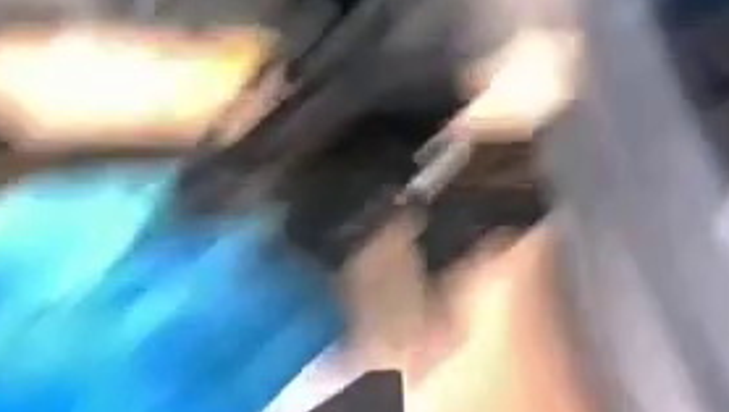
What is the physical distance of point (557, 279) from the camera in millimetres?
536

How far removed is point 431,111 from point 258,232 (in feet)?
0.289

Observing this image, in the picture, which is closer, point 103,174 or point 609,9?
point 609,9

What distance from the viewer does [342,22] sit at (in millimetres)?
380

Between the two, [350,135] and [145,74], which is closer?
[350,135]

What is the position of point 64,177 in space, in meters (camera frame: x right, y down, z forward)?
(-0.201, -0.018, 0.627)

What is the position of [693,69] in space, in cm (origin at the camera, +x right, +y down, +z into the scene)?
(19.2, -8.0, 47.9)

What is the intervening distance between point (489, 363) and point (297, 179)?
22.1 cm

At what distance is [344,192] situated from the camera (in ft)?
1.253

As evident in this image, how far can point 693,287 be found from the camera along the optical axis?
0.970ft

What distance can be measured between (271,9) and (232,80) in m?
0.336

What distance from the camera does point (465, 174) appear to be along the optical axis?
630 millimetres

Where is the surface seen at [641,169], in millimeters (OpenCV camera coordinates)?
(114, -15, 339)

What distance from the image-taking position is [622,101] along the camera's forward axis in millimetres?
351

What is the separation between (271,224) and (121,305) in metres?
0.068

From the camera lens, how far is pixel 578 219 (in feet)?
1.484

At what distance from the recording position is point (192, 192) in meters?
0.355

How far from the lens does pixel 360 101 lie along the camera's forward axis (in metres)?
0.362

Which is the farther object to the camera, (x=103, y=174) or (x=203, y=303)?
(x=103, y=174)

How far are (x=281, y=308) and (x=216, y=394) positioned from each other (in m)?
0.048

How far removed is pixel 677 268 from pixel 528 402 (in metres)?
0.224
